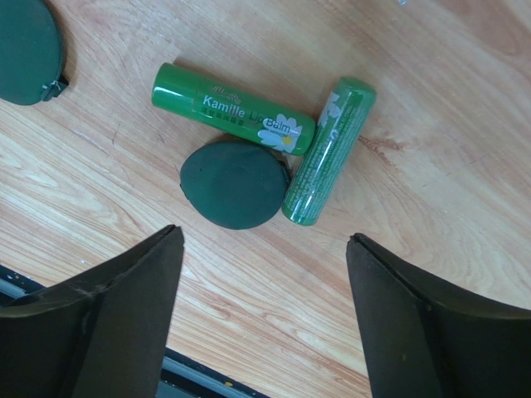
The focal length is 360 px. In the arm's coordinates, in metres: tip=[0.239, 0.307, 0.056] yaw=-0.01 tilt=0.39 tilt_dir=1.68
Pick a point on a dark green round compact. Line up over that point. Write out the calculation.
Dark green round compact: pixel (1, 36)
Going straight down, the gripper lands at: (268, 202)
Offset right in the picture ~ -0.110 m
Offset up in the picture ~ 0.077 m
Picture right, in the arm's axes = (cos(yaw), sin(yaw)) = (cos(-0.01), sin(-0.01)) = (1.000, -0.010)
Picture up, in the arm's axes = (-sin(yaw), cos(yaw)) = (0.010, 1.000)
Move = offset right * picture right + offset up * picture up = -0.110 * (1.000, -0.010) + 0.077 * (0.010, 1.000) = (-0.109, 0.078) m
New position = tip + move = (0.239, 0.307) + (-0.109, 0.078) = (0.130, 0.385) m
Length of the move = sqrt((-0.109)**2 + 0.078**2) = 0.134 m
Lined up to begin with (within 0.02 m)? 0.134 >= 0.02, so no
